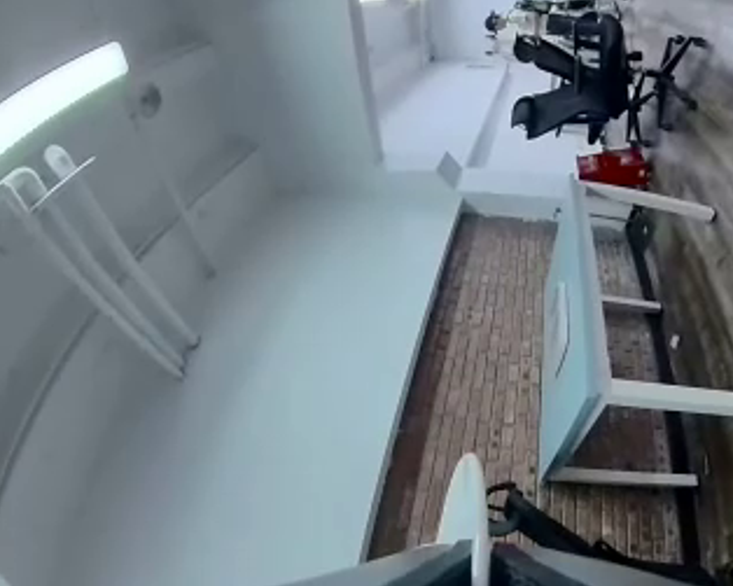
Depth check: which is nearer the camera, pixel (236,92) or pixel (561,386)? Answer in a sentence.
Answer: Pixel (561,386) is nearer the lens.
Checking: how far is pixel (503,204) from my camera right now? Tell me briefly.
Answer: Roughly 2.7 m from the viewpoint.
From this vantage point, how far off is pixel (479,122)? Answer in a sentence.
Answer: Pixel (479,122) sits about 4.0 m away.
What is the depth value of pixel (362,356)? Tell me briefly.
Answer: 1.9 m, roughly.
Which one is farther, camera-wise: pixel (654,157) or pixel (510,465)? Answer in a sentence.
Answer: It's pixel (654,157).
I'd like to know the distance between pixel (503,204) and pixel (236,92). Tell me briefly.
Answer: About 2.3 m apart.
